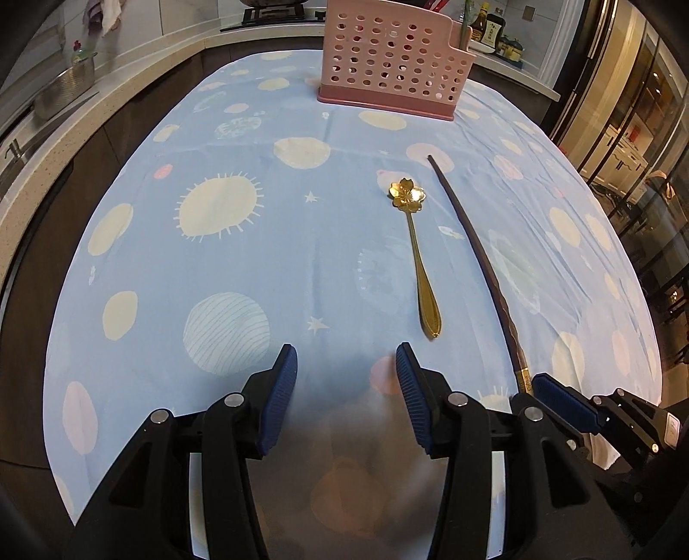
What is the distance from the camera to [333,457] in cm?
10.3

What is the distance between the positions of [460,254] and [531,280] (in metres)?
0.067

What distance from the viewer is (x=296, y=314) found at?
138mm

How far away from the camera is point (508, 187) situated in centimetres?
22.6

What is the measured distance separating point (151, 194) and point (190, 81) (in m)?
0.645

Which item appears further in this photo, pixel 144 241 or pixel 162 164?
pixel 162 164

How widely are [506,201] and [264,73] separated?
16.40 inches

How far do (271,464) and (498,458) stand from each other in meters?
0.121

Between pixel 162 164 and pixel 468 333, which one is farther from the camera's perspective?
pixel 162 164

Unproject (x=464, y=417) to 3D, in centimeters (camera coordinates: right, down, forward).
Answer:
(3.6, 4.2, 6.7)

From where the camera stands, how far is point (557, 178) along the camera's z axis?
0.272 m

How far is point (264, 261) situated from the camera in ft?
0.499

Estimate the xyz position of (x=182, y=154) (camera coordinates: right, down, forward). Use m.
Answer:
(-0.158, -0.122, 0.201)

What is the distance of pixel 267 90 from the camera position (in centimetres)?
28.6

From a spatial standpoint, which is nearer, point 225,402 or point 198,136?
point 225,402

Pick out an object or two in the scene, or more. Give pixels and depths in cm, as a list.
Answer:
- spoon (420,254): 16.7 cm
- tablecloth (241,142): 21.2 cm

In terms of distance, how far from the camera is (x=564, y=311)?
15.8 centimetres

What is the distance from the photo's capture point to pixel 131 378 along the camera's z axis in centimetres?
10.5
